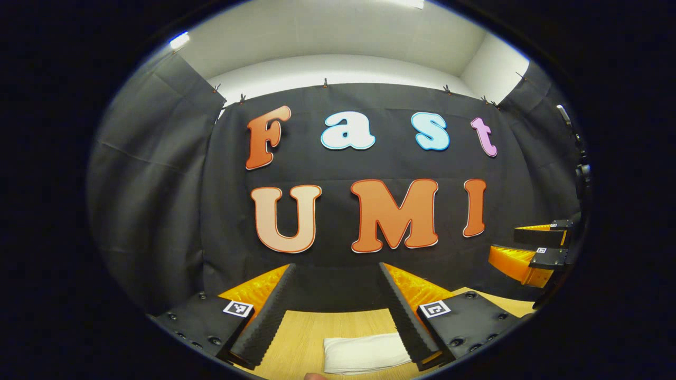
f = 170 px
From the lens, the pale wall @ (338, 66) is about 803 mm away.
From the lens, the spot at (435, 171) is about 619 mm away.
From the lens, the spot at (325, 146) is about 688 mm away.
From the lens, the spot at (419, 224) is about 594 mm away.
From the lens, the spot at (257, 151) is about 741 mm away.
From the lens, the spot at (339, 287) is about 622 mm away.
